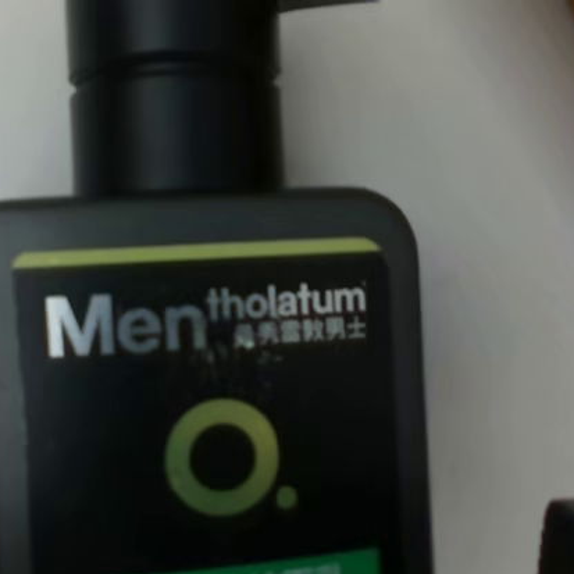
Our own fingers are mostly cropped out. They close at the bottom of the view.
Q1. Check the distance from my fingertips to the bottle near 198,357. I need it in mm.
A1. 30 millimeters, roughly.

